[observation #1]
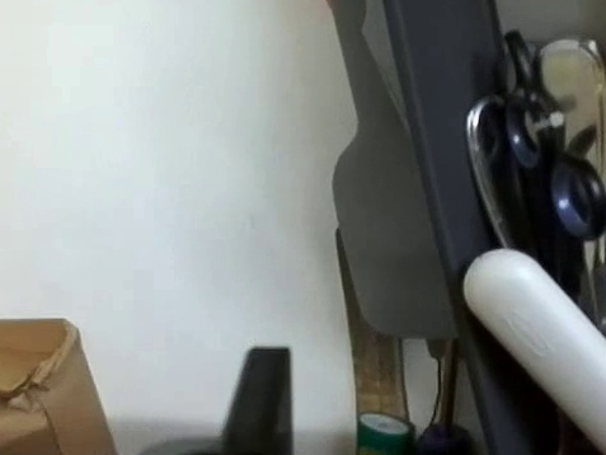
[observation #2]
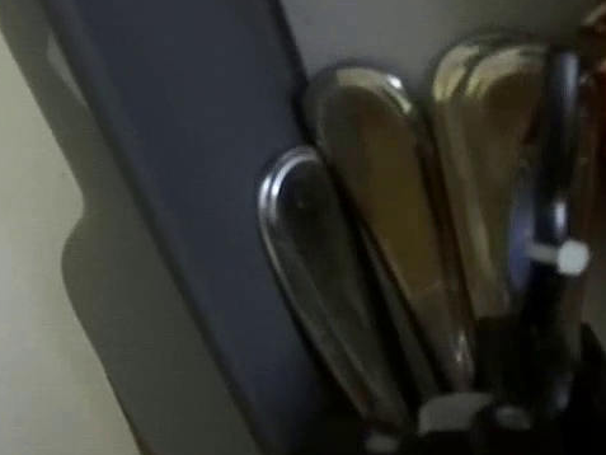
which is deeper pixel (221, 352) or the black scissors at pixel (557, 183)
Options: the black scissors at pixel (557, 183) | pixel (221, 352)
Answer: pixel (221, 352)
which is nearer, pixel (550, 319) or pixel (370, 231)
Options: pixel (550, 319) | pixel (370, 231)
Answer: pixel (550, 319)
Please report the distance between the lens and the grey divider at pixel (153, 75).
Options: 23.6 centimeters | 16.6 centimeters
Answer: 16.6 centimeters
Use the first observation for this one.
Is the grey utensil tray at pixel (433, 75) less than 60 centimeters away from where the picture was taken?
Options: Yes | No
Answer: Yes
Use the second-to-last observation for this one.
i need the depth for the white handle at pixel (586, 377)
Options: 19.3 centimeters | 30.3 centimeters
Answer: 30.3 centimeters
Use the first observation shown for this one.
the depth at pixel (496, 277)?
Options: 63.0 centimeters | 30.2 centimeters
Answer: 30.2 centimeters
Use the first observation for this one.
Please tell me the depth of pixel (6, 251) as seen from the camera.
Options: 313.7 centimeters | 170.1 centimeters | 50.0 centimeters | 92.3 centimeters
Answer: 50.0 centimeters
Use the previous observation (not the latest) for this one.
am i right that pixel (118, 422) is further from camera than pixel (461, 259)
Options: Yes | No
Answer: Yes
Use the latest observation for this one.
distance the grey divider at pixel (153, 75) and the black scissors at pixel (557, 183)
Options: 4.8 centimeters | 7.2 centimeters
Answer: 7.2 centimeters
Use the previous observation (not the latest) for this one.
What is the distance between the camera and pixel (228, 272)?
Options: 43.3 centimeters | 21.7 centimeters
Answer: 43.3 centimeters
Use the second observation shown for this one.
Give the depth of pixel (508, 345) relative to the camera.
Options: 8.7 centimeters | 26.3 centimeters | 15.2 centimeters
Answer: 15.2 centimeters
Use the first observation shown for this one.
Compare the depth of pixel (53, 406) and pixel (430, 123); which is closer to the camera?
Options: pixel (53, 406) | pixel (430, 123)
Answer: pixel (430, 123)
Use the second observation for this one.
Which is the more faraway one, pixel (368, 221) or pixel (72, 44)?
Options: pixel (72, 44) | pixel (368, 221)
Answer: pixel (368, 221)
